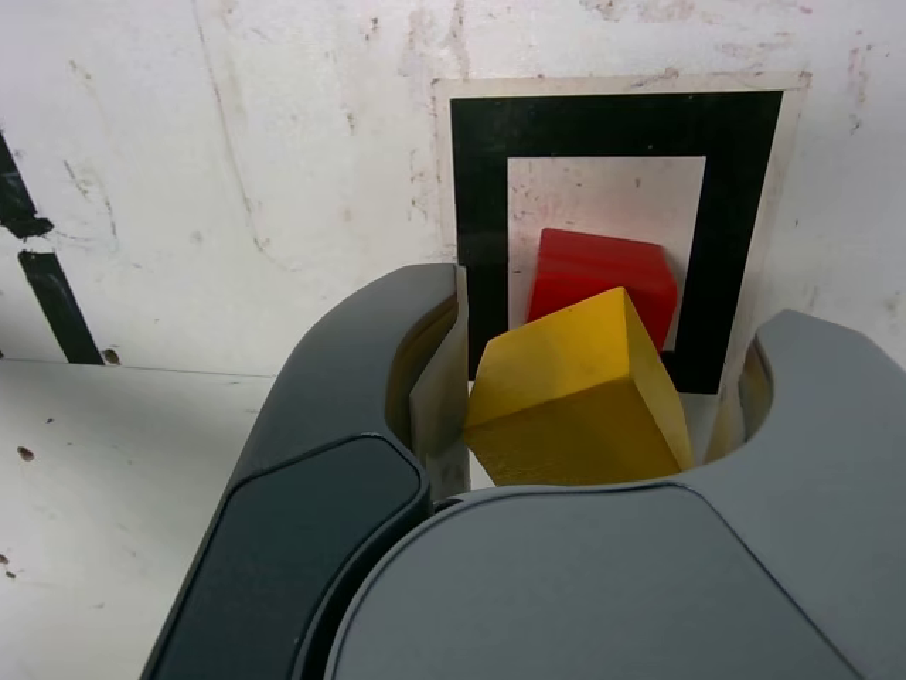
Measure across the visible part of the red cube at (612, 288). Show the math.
Physical size ≈ 4.0 cm
Edges: (536, 273), (676, 302)
Size in the image = √((676 − 536)² + (302 − 273)²) = 143 px
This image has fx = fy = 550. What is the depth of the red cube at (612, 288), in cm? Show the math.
Depth = focal length × physical size ÷ size in the image = 550 × 4.0 ÷ 143 = 15.4 cm
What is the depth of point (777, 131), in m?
0.159
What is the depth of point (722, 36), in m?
0.150
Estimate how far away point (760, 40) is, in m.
0.149
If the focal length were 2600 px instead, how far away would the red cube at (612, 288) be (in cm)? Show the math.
Depth = focal length × physical size ÷ size in the image = 2600 × 4.0 ÷ 143 = 72.7 cm
